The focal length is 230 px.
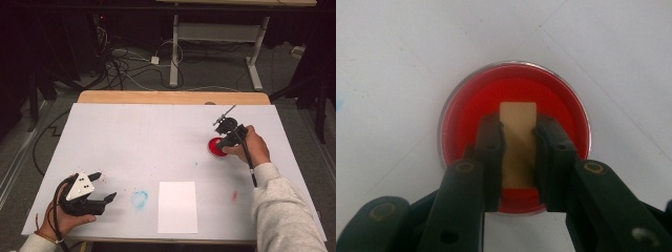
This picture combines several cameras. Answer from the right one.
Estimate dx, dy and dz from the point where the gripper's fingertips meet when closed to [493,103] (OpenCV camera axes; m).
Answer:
(-0.011, -0.018, 0.007)

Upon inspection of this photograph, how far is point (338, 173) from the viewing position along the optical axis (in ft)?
0.388

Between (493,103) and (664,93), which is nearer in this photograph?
(493,103)

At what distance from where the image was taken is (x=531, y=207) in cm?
11.5

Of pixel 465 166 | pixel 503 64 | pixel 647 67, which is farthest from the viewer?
pixel 647 67

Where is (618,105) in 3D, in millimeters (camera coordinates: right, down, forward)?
(71, -13, 142)

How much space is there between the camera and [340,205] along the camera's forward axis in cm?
11.8

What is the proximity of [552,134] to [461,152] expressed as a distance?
51 millimetres

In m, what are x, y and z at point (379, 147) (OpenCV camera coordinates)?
(-0.068, 0.012, 0.122)

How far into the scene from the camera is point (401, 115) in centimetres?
12.4

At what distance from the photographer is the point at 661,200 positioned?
0.143m

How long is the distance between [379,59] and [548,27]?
0.328ft

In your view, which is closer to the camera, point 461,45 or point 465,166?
point 465,166

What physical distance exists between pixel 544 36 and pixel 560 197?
0.099 meters

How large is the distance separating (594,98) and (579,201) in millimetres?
87

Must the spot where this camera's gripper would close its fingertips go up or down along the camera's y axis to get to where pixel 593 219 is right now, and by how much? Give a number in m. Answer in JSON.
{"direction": "down", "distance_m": 0.017}

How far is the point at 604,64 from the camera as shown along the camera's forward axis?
0.467ft

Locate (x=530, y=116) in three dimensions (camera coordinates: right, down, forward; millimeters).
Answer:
(11, -4, 94)

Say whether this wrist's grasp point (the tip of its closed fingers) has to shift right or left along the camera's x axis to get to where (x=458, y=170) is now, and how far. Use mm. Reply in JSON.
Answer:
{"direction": "left", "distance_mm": 20}

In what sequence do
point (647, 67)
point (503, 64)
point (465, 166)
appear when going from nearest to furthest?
1. point (465, 166)
2. point (503, 64)
3. point (647, 67)

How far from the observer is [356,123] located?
0.397 ft

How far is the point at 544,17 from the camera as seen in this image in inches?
5.47

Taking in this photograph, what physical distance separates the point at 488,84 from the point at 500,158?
53 mm

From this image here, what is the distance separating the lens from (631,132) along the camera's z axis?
0.142 m

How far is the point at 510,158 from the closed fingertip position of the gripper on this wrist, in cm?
2.0

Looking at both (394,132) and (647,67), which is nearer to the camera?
(394,132)

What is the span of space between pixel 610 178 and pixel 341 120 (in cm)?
13.1
